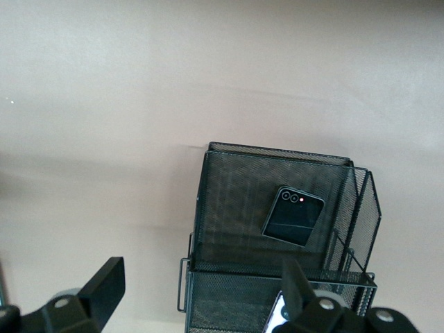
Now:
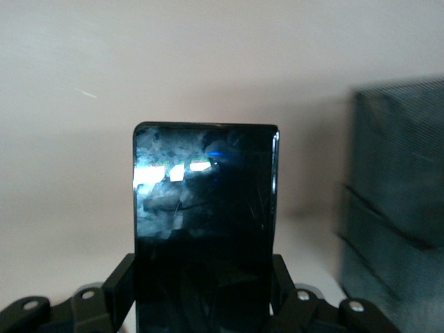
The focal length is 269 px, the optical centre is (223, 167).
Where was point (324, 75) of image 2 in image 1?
[182, 123]
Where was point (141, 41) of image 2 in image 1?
[49, 71]
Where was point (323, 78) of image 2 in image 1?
[181, 125]
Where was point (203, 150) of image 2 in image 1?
out of view
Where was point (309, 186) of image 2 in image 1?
[166, 205]
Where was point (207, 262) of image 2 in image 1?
out of view
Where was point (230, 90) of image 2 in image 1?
[109, 118]
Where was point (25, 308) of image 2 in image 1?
on the gripper
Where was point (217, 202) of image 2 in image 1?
out of view
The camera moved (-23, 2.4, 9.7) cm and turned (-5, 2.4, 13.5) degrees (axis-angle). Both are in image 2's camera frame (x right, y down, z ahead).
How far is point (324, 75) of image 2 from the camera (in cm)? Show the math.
Same point in image 1: (182, 123)
Lens distortion: small
Corrected for the turn = (182, 123) rotated by (5, -2.4, -13.5) degrees = (158, 111)
Disparity in x = 158 - 324 = -166 px
Pixels from centre = 158 - 223 = -65 px
Depth = (focal length · move right - pixels from centre · move ahead) / disparity = (269 · (-23) - (-65) · 9.7) / (-166) = (-6187 - (-630.5)) / (-166) = -5556.5 / (-166) = 33.5 cm
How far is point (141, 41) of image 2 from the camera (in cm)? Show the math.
Same point in image 1: (49, 71)
Lens distortion: small
Corrected for the turn = (49, 71) rotated by (5, -2.4, -13.5) degrees = (5, 88)
Disparity in x = 5 - 141 = -136 px
Pixels from centre = 5 - 223 = -218 px
Depth = (focal length · move right - pixels from centre · move ahead) / disparity = (269 · (-23) - (-218) · 9.7) / (-136) = (-6187 - (-2114.6)) / (-136) = -4072.4 / (-136) = 29.9 cm
